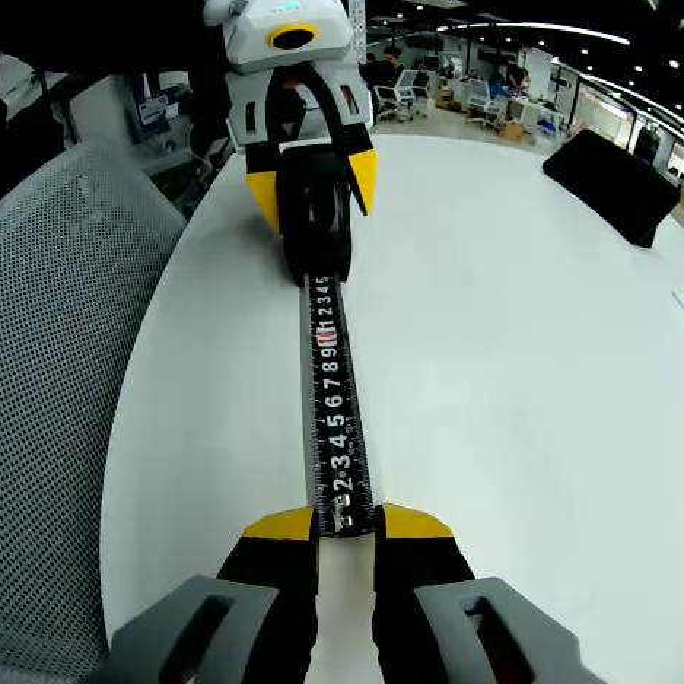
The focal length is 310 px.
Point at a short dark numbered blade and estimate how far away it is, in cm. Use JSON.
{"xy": [339, 457], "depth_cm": 13.1}
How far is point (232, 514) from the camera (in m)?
0.121
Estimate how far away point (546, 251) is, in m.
0.216
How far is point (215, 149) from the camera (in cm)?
91.2
